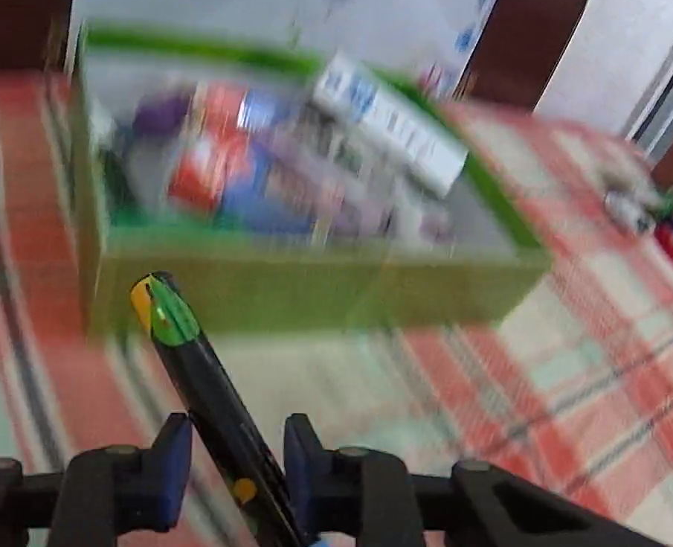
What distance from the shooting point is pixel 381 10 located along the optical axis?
0.497m

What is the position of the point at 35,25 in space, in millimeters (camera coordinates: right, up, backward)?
(-209, 185, -331)

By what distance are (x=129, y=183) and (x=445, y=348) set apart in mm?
199

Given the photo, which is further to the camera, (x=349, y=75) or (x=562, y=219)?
(x=562, y=219)

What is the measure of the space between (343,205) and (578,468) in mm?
208

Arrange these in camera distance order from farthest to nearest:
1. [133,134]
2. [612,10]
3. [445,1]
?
[612,10]
[445,1]
[133,134]

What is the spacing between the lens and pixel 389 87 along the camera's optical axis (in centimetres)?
42.8

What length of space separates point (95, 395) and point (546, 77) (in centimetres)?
74.4

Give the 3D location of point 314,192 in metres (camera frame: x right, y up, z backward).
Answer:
(-0.011, 0.043, -0.295)

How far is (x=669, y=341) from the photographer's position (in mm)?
472

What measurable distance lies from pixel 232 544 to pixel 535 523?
0.142m

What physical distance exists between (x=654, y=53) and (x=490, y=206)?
2.826 feet

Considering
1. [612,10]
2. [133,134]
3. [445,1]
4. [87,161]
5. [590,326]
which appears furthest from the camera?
[612,10]

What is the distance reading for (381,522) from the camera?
7.7cm

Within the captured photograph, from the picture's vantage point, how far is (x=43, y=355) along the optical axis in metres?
0.208

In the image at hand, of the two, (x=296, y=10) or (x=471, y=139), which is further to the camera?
(x=471, y=139)

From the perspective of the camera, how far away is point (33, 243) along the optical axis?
0.246 m

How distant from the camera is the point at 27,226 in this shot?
252mm

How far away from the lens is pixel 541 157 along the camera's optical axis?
636 mm

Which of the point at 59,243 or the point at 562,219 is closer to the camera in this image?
the point at 59,243

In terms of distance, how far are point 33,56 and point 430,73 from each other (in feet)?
1.373

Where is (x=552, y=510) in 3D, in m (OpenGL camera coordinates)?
(0.037, -0.038, -0.081)

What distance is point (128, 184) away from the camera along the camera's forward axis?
10.50 inches
